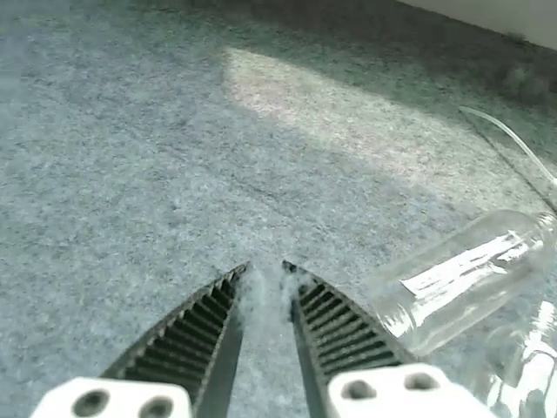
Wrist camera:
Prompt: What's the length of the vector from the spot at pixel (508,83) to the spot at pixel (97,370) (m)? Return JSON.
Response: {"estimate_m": 0.351}

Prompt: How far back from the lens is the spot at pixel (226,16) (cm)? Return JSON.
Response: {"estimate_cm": 37.4}

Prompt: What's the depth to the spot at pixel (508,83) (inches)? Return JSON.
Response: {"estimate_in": 12.6}

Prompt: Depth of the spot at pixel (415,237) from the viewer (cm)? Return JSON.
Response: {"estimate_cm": 23.6}

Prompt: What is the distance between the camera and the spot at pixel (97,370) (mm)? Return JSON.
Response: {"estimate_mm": 183}

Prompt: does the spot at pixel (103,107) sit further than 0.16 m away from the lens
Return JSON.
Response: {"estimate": true}

